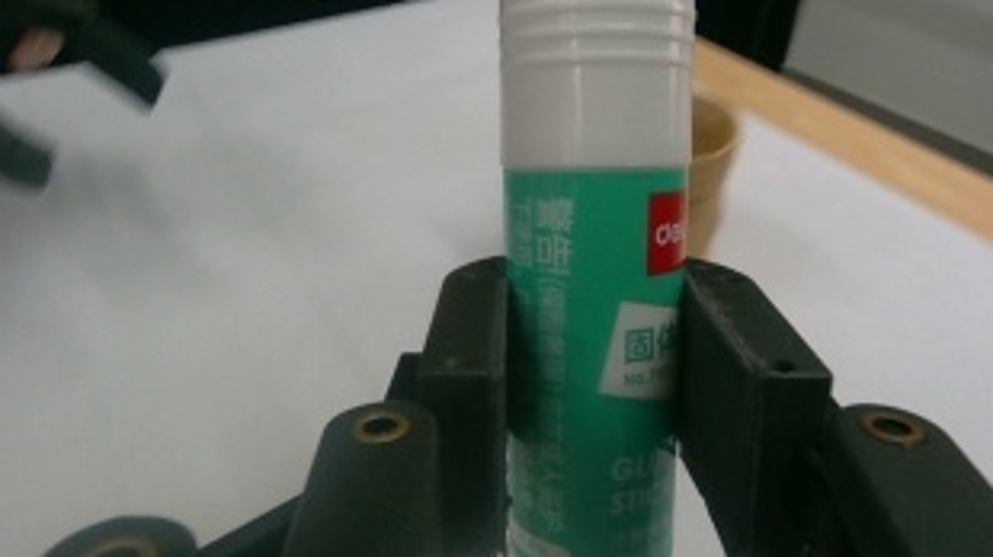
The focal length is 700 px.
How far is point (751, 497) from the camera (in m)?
0.076
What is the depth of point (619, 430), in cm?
9.2
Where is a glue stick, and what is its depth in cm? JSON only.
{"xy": [594, 4], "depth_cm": 8.4}
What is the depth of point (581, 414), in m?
0.092
